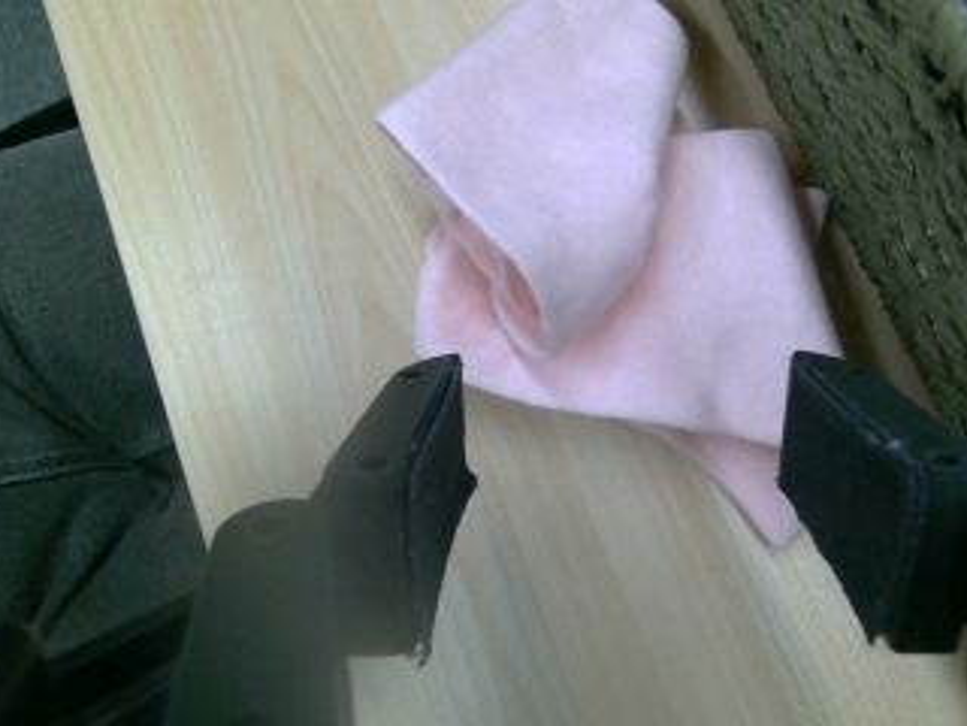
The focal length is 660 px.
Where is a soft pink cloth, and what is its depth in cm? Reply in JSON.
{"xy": [617, 294], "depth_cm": 16.5}
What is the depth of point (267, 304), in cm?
20.1
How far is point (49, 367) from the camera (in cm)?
30.7
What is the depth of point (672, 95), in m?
0.168
